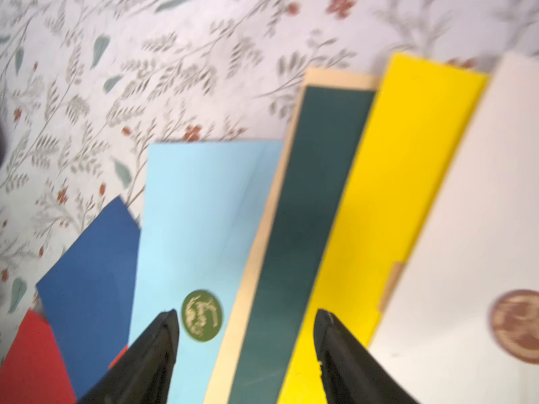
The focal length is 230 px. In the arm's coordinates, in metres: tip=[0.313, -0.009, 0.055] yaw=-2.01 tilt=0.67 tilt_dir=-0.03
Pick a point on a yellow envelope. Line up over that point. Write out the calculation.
Yellow envelope: pixel (426, 97)
Going straight down, the gripper lands at: (270, 295)
Error right in the picture ~ 0.088 m
Error up in the picture ~ 0.106 m
Picture right, in the arm's axes = (cos(yaw), sin(yaw)) = (cos(-2.01), sin(-2.01)) = (-0.425, -0.905)
Picture up, in the arm's axes = (-sin(yaw), cos(yaw)) = (0.905, -0.425)
Move = error right * picture right + error up * picture up = 0.088 * (-0.425, -0.905) + 0.106 * (0.905, -0.425) = (0.059, -0.125) m
Target = tip + move = (0.313, -0.009) + (0.059, -0.125) = (0.372, -0.134) m
Length of the move = sqrt(0.059**2 + (-0.125)**2) = 0.138 m
Lined up to begin with (within 0.02 m)? 0.138 >= 0.02, so no
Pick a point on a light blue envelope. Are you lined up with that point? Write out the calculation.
Light blue envelope: pixel (209, 181)
Going straight down, the gripper lands at: (270, 295)
Error right in the picture ~ -0.045 m
Error up in the picture ~ 0.070 m
Picture right, in the arm's axes = (cos(yaw), sin(yaw)) = (cos(-2.01), sin(-2.01)) = (-0.425, -0.905)
Picture up, in the arm's axes = (-sin(yaw), cos(yaw)) = (0.905, -0.425)
Move = error right * picture right + error up * picture up = -0.045 * (-0.425, -0.905) + 0.070 * (0.905, -0.425) = (0.082, 0.011) m
Target = tip + move = (0.313, -0.009) + (0.082, 0.011) = (0.395, 0.002) m
Length of the move = sqrt(0.082**2 + 0.011**2) = 0.083 m
Lined up (within 0.02 m)? 0.083 >= 0.02, so no
